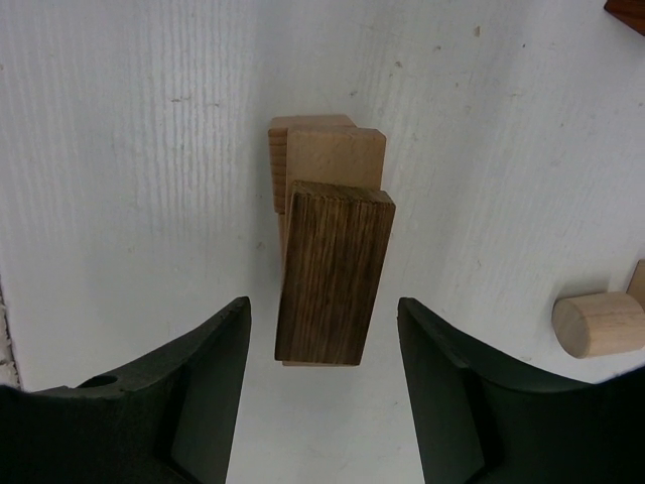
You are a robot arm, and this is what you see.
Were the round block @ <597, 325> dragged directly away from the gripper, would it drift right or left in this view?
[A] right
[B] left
A
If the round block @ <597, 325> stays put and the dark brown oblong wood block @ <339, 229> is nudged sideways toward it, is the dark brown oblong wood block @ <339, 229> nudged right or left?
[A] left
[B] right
B
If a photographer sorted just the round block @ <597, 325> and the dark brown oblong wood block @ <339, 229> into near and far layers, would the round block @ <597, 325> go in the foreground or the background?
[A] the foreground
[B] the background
B
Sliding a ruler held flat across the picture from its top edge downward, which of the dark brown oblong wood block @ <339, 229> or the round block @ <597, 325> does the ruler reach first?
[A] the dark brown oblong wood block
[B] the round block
A
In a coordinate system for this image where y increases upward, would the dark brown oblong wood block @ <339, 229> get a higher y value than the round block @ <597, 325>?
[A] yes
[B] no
A
